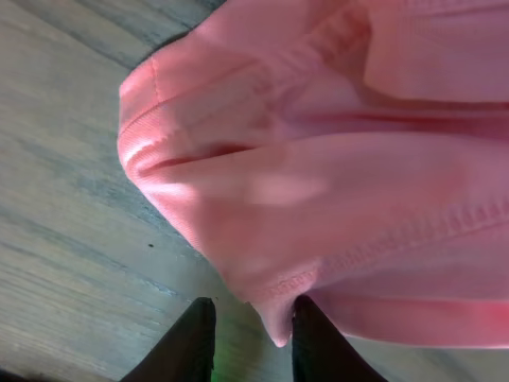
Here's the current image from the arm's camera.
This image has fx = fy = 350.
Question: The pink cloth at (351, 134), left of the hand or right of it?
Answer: Right.

